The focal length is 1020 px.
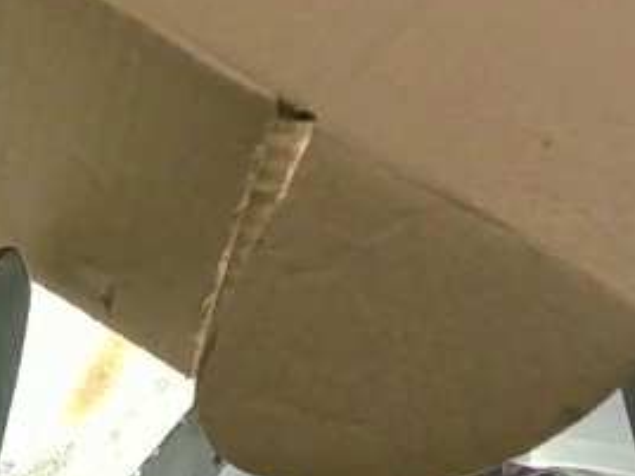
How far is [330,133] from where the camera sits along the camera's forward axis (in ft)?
0.386

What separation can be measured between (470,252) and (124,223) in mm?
48

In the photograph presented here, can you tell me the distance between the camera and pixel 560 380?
12.1 cm

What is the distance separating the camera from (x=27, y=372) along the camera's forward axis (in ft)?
1.074

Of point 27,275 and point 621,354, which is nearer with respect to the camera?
point 621,354

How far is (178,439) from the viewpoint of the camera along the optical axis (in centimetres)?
54.0

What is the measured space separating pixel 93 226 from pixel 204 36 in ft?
0.107

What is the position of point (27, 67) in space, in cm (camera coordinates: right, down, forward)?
(-3.8, -2.2, 13.2)

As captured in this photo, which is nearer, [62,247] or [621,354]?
[621,354]

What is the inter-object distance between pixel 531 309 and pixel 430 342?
0.52 inches

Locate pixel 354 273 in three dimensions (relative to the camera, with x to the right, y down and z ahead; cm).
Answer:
(0.4, 0.4, 12.3)

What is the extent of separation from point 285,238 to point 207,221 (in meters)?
0.012

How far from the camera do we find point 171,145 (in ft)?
0.418

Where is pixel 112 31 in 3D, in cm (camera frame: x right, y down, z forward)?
(-2.5, -2.5, 12.4)

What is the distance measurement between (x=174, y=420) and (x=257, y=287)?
0.404m

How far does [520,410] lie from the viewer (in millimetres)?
125

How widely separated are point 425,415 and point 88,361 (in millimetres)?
262

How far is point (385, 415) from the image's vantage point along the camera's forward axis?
130 mm

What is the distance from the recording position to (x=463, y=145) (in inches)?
4.84

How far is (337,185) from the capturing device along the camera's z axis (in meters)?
0.118
